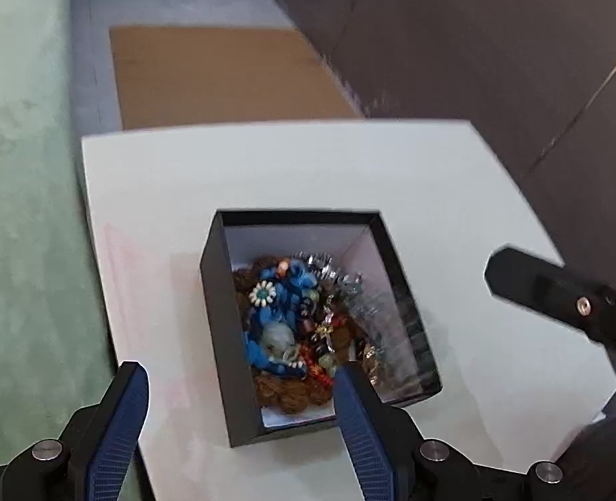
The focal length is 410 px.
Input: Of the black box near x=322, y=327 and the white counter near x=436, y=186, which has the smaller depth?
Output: The black box.
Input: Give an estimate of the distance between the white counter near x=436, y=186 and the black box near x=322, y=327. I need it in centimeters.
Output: 22.5 cm.
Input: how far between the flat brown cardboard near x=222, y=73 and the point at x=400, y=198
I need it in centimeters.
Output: 94.2 cm.
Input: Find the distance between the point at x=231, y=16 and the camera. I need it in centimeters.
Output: 134.4 cm.
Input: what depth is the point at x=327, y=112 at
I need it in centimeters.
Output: 115.6 cm.
